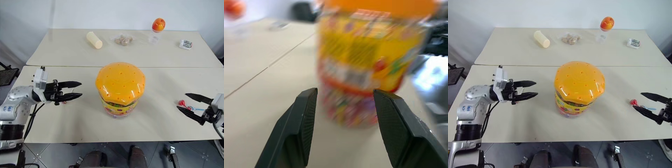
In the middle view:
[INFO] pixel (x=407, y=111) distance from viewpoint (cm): 6.7
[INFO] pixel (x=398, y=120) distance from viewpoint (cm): 6.5
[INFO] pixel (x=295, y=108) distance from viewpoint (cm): 6.9
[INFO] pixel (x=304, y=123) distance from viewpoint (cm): 6.6
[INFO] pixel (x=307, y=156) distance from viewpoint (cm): 7.0
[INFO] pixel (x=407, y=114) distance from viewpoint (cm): 6.5
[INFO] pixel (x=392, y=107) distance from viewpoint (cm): 7.1
